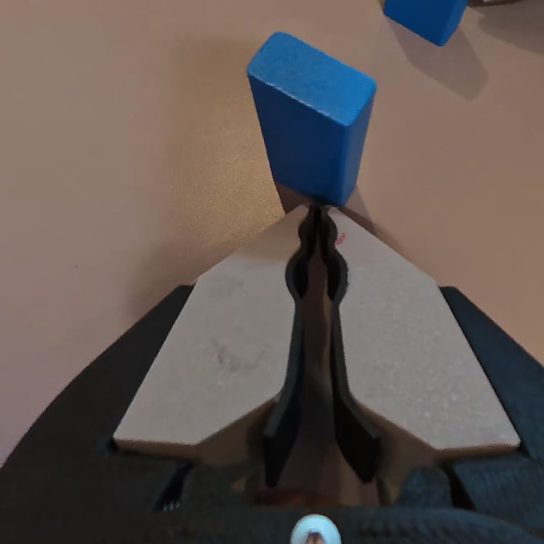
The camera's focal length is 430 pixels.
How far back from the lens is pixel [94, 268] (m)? 0.159 m
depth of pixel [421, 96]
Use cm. 15.8 cm
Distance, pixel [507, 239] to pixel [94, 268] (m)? 0.148 m
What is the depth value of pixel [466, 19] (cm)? 16.2 cm
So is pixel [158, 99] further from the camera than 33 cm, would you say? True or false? false
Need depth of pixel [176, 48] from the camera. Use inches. 6.8 in
